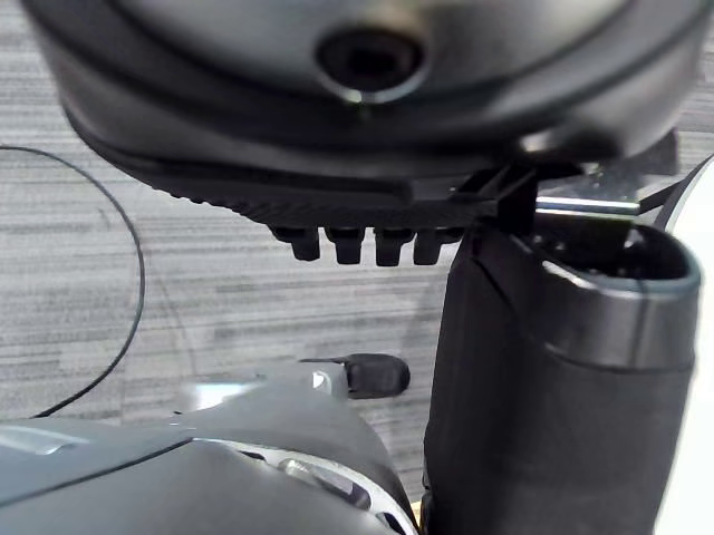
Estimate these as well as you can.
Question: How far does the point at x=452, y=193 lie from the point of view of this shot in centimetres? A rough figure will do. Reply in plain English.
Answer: Approximately 6 cm.

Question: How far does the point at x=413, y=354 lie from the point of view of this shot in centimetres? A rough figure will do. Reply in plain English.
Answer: Approximately 59 cm.

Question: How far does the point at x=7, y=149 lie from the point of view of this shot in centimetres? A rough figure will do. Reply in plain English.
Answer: Approximately 54 cm.

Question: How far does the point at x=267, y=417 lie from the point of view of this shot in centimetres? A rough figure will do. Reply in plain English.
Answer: Approximately 18 cm.

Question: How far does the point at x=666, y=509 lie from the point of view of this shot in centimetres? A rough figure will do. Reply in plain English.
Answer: Approximately 21 cm.

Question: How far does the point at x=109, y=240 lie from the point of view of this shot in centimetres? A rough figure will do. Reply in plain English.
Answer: Approximately 54 cm.

